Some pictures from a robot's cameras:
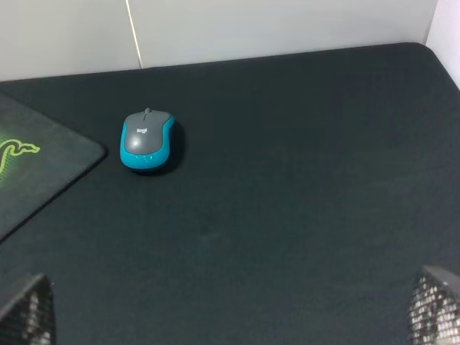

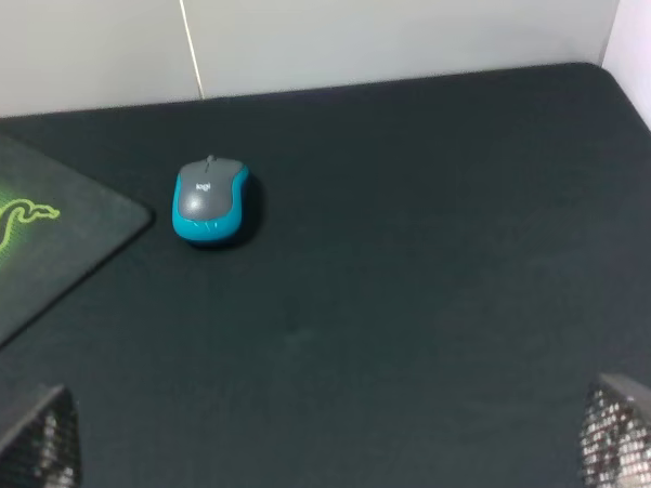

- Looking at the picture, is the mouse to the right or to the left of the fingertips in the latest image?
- left
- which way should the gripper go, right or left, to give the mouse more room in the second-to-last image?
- right
